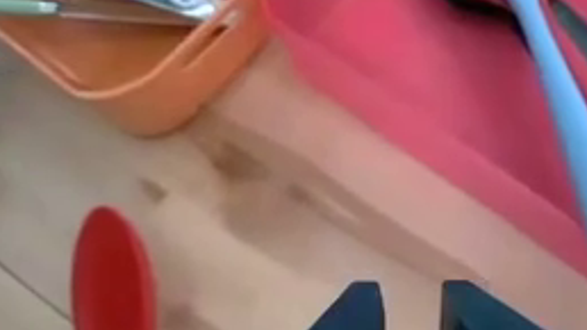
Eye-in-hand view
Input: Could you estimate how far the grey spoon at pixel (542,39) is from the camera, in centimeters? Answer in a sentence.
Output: The depth of the grey spoon at pixel (542,39) is 36.6 cm.
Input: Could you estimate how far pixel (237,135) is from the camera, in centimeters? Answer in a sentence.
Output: The depth of pixel (237,135) is 43.6 cm.
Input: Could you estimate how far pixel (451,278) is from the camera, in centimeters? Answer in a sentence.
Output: The depth of pixel (451,278) is 38.6 cm.
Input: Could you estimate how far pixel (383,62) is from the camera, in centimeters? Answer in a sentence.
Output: The depth of pixel (383,62) is 43.9 cm.
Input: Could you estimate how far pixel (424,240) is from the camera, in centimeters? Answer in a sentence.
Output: The depth of pixel (424,240) is 39.6 cm.
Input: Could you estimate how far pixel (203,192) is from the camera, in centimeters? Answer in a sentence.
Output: The depth of pixel (203,192) is 42.5 cm.
